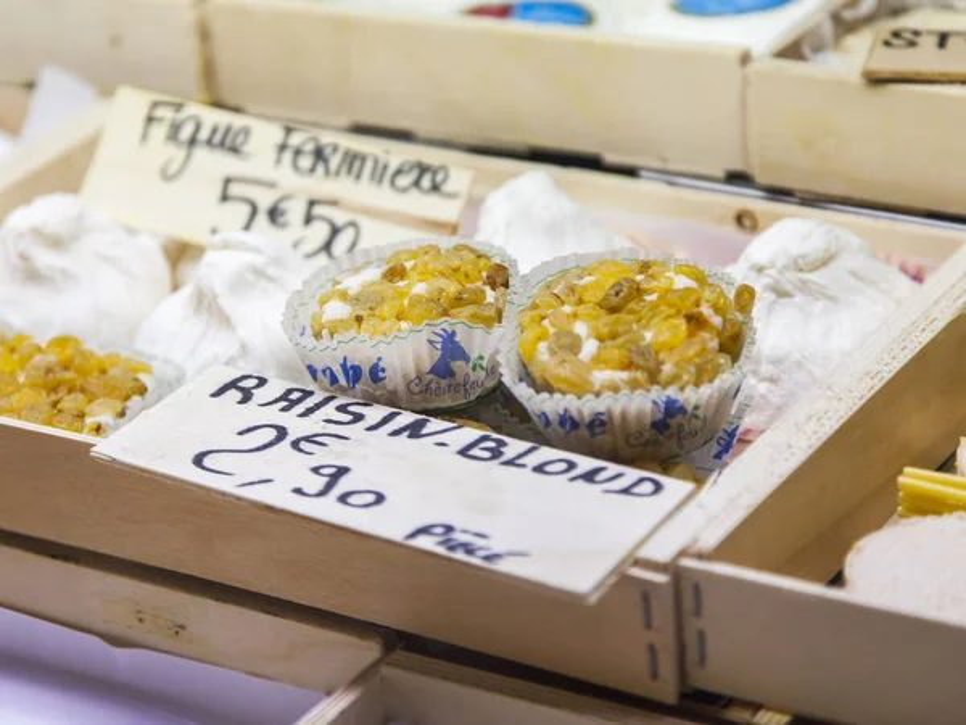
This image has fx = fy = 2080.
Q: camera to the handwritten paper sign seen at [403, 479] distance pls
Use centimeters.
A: 49.3 cm
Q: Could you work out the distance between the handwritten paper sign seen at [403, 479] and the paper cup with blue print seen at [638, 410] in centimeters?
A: 6.1 cm
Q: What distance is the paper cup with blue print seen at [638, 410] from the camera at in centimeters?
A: 50.8 cm
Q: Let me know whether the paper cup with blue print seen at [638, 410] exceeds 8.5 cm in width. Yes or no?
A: No
